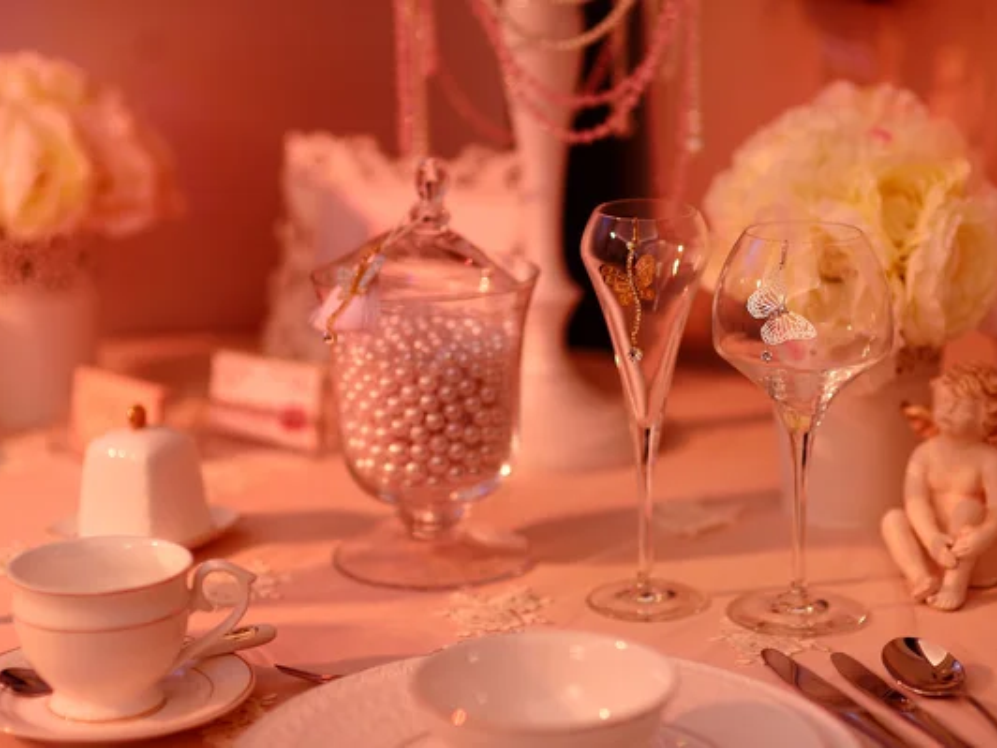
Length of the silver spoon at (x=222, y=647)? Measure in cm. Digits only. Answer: 13.9
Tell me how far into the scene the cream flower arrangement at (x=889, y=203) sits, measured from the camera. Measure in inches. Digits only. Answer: 54.7
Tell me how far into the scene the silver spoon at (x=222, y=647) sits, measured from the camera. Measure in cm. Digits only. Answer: 116.8
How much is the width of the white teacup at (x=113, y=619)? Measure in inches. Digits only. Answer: 3.4
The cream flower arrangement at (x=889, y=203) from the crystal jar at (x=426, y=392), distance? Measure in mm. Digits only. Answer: 299
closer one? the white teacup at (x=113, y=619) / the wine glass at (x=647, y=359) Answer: white teacup
